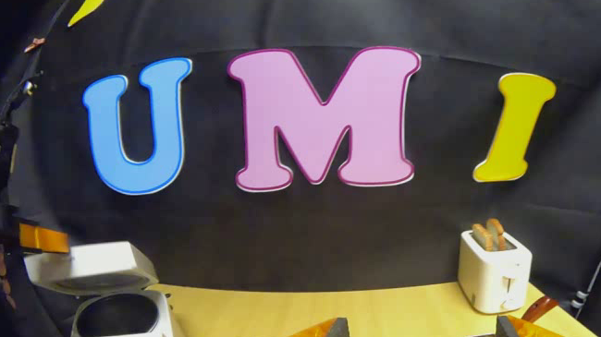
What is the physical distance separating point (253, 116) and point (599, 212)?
89.5 cm

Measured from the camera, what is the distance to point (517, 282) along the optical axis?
44.6 centimetres

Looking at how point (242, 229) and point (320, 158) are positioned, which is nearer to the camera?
point (320, 158)

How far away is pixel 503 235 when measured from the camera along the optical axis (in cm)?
57.0

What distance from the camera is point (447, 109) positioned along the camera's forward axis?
0.533m

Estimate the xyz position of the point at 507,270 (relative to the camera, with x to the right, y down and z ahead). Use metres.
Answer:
(0.401, 0.237, 0.453)

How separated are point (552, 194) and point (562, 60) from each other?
1.326ft

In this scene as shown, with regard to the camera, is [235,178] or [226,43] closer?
[226,43]

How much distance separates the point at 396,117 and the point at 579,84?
19.93 inches

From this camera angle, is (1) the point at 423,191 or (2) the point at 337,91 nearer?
(2) the point at 337,91

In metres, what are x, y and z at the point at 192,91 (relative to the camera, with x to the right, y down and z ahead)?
(-0.231, -0.173, 0.560)

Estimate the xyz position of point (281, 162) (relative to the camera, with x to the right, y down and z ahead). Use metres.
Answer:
(-0.038, -0.015, 0.586)

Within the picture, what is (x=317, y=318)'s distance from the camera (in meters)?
0.604

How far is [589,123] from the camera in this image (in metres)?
0.470

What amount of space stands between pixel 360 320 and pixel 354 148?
1.399 feet

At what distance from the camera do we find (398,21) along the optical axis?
0.495 meters

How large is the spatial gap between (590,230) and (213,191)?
0.963 m

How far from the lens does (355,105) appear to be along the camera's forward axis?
21.18 inches

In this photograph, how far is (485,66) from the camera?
49.8cm

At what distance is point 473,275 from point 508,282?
88 mm

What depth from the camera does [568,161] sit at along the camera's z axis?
1.680ft
